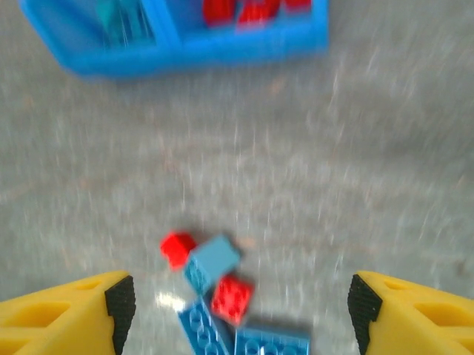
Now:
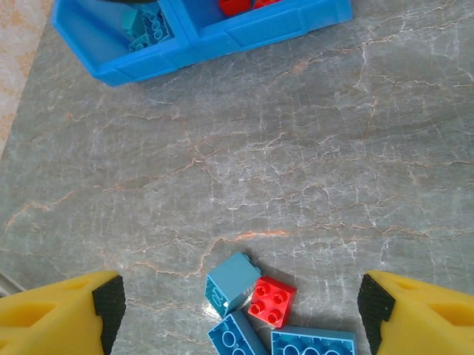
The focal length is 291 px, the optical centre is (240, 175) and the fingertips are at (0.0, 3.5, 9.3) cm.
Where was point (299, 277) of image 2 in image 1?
[262, 282]
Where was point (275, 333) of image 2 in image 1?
[240, 328]
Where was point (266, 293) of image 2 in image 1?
[229, 290]
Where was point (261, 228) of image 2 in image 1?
[230, 235]
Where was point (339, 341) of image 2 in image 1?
[296, 340]
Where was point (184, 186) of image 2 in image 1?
[155, 188]
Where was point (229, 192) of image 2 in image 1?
[200, 199]
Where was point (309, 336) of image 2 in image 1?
[271, 333]
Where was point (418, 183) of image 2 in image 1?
[371, 207]
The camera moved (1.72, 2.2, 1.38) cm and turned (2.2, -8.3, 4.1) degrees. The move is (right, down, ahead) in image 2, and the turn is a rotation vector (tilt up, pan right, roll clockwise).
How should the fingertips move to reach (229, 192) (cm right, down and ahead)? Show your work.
In image 1: (200, 199)
Lens distortion: small
With the camera's turn undone = (200, 199) rotated by (-2.2, 8.3, -4.1) degrees = (245, 211)
Parallax in y = 211 - 192 = 19 px
Pixels from centre = 211 - 175 = 36 px
Depth = (focal length * move down - pixels from centre * move ahead) / parallax = (291 * 2.2 - 36 * 1.38) / 19 = (640.2 - 49.68) / 19 = 590.52 / 19 = 31.1 cm
Right of the camera = (x - centre x) * depth / focal length = (229 - 240) * 31.1 / 291 = -1.2 cm
Down from the camera = (y - centre y) * depth / focal length = (192 - 175) * 31.1 / 291 = 1.8 cm
Offset = (right, down, depth) - fingertips = (-1.2, 1.8, 31.1) - (0.0, 3.5, 9.3) = (-1.2, -1.7, 21.8) cm
If I closed now, would that point be between the fingertips? no
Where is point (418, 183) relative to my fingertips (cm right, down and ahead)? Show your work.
In image 1: (371, 207)
Lens distortion: small
With the camera's turn undone = (371, 207) rotated by (-2.2, 8.3, -4.1) degrees = (429, 210)
Parallax in y = 210 - 183 = 27 px
Pixels from centre = 210 - 175 = 35 px
Depth = (focal length * move down - pixels from centre * move ahead) / parallax = (291 * 2.2 - 35 * 1.38) / 27 = (640.2 - 48.3) / 27 = 591.9 / 27 = 21.9 cm
Right of the camera: about 13.6 cm
Down from the camera: about 0.7 cm
Offset = (right, down, depth) - fingertips = (13.6, 0.7, 21.9) - (0.0, 3.5, 9.3) = (13.6, -2.8, 12.6) cm
If I closed now, would that point be between the fingertips? no
